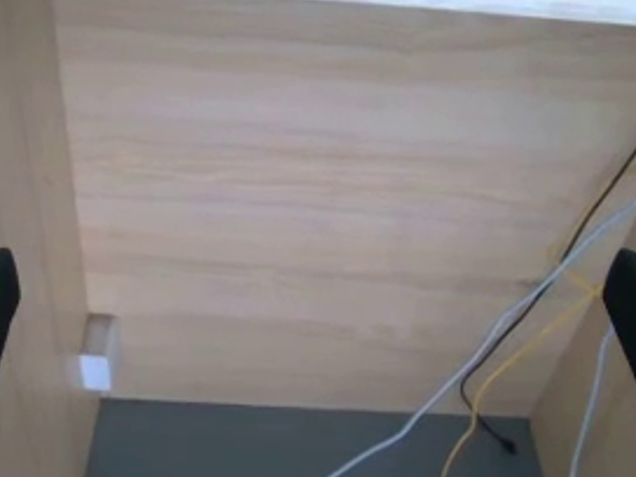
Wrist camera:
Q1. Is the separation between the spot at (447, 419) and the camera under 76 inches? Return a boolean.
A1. true

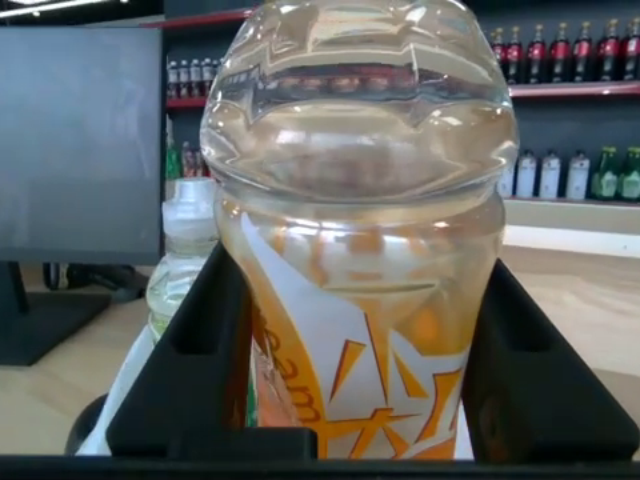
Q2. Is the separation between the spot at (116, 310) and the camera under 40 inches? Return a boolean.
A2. true

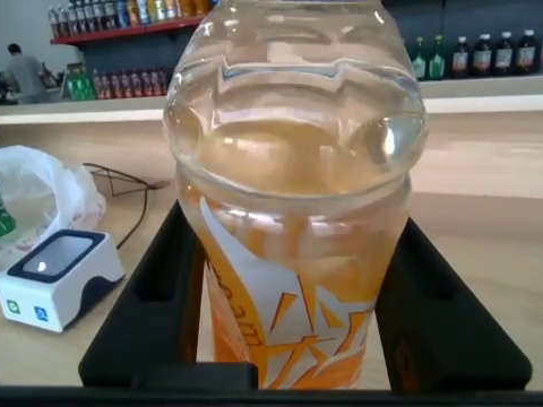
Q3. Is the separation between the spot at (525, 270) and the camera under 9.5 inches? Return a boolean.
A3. false

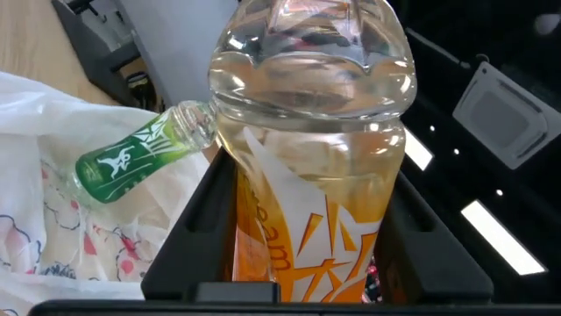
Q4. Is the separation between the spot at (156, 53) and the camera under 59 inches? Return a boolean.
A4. true

